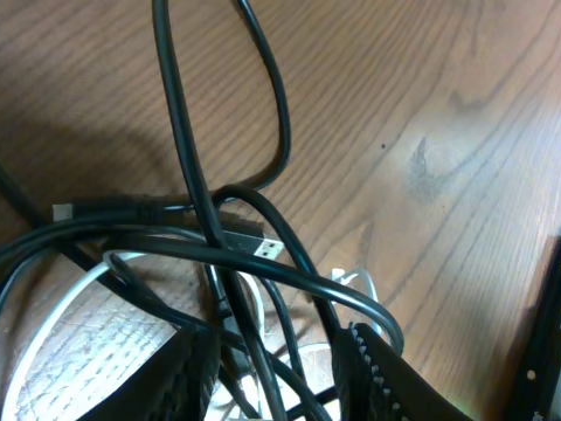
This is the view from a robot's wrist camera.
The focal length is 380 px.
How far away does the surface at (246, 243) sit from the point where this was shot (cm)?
Close to 16.2 centimetres.
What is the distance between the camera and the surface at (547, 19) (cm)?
Maybe 38.5 centimetres.
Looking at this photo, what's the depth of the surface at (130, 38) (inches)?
Looks like 5.8 inches.
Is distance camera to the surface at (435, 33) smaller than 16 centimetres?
nope
